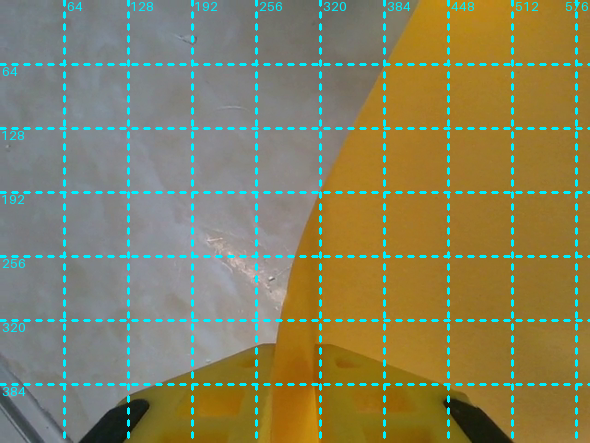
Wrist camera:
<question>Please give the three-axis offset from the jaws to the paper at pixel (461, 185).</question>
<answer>48 mm right, 38 mm up, 30 mm forward</answer>
